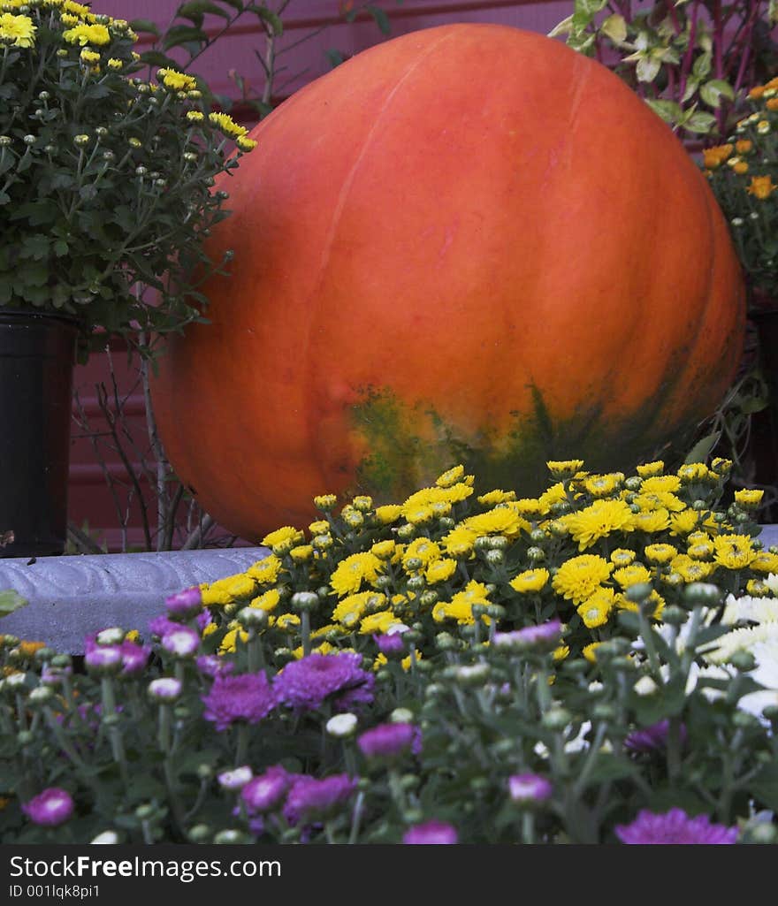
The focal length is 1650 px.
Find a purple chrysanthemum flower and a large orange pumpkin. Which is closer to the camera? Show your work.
Purple chrysanthemum flower: at (674, 829), depth ≈ 69.6 cm
Large orange pumpkin: at (452, 283), depth ≈ 143.1 cm
Comparison: 69.6 < 143.1
Closer to the camera: purple chrysanthemum flower
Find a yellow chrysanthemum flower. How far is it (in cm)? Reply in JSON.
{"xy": [598, 521], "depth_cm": 114.0}
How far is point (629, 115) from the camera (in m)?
1.54
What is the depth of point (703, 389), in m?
1.59
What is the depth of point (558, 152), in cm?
147.9
